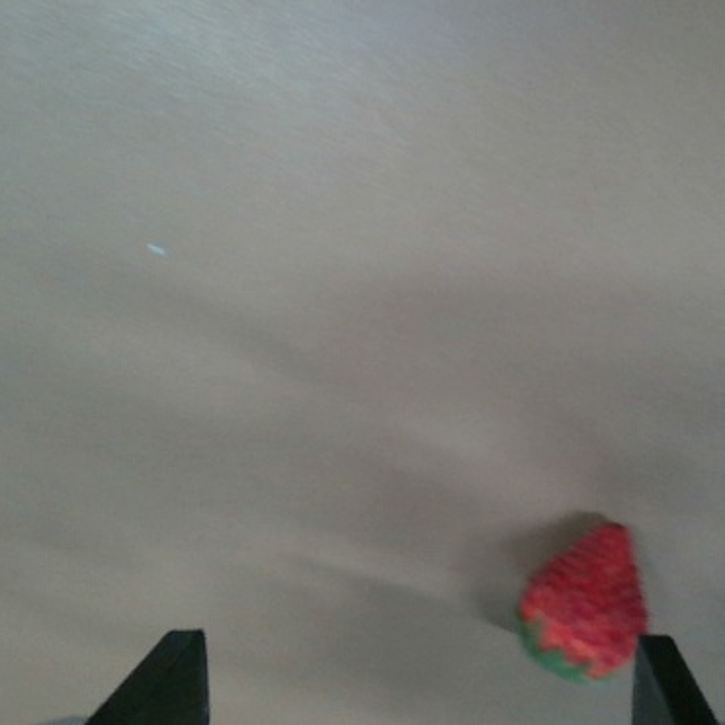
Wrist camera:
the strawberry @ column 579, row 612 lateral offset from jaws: 3.6 cm to the right.
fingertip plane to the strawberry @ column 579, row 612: 2.1 cm.
